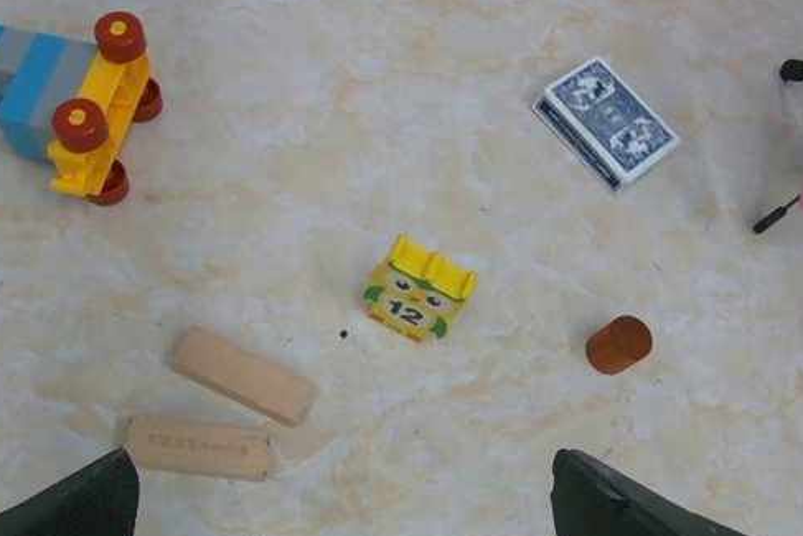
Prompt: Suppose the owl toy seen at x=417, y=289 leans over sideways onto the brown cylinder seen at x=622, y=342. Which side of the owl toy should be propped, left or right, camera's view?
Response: right

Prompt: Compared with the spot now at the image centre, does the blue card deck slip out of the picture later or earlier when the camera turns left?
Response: earlier

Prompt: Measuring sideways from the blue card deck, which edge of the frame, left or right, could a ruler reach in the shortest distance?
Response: right

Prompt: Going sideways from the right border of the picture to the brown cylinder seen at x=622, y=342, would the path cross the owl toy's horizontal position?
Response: no

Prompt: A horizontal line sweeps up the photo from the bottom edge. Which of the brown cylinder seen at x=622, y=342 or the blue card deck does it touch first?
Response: the brown cylinder

